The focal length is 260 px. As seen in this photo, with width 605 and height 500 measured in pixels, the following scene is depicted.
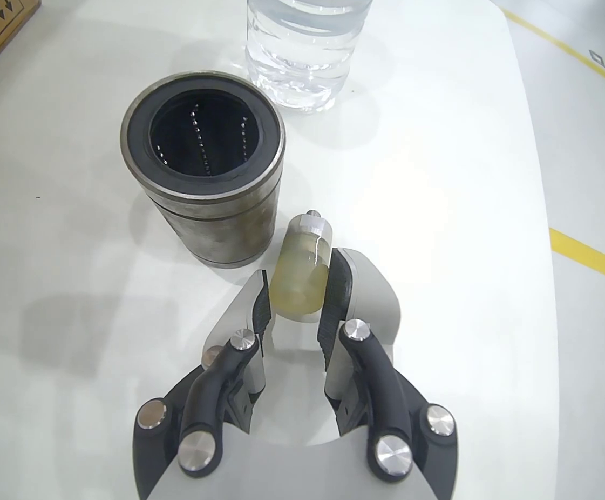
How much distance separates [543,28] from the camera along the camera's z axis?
1546 mm

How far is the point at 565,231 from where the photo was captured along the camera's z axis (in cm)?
95.4

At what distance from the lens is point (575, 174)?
3.618 feet

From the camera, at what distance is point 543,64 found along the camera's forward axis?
1.379 metres

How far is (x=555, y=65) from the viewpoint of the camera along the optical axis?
1.420 metres

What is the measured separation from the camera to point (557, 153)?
1.127 meters
